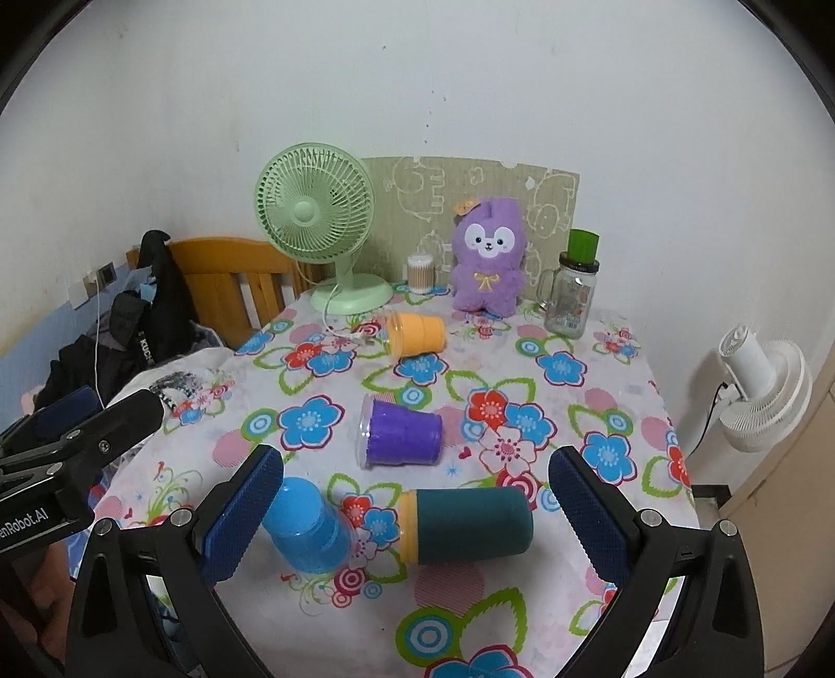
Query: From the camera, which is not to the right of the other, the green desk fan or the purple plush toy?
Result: The green desk fan
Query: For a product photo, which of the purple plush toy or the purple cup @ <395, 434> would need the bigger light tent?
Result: The purple plush toy
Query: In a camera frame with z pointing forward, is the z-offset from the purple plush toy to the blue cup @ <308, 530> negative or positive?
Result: Negative
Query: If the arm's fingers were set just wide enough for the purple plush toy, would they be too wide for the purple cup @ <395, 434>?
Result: Yes
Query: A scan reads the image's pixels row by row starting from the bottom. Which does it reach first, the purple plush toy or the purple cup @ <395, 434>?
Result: The purple cup
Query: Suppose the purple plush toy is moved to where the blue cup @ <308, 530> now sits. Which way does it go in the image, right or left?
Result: Left
